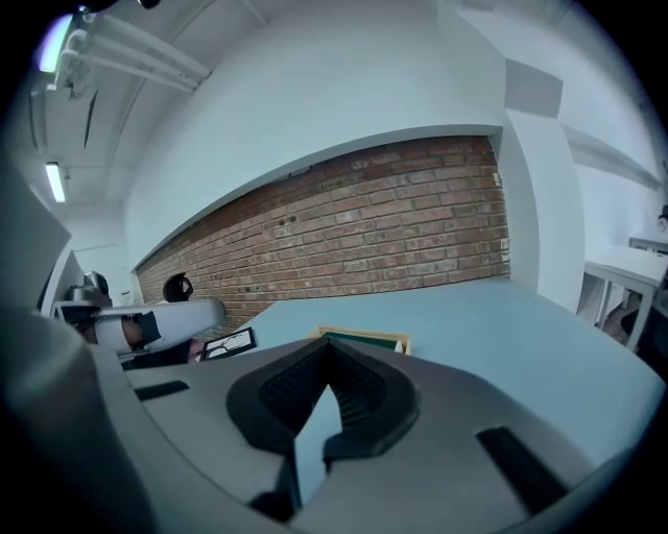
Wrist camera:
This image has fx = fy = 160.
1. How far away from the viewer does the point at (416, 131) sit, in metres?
about 0.467 metres
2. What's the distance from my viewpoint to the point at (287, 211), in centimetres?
about 79.1 centimetres
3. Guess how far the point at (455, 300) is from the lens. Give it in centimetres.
about 47.8 centimetres
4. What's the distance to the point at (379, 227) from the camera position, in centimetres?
about 67.8 centimetres
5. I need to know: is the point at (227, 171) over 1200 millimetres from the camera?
no
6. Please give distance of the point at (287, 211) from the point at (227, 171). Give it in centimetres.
about 42.4 centimetres
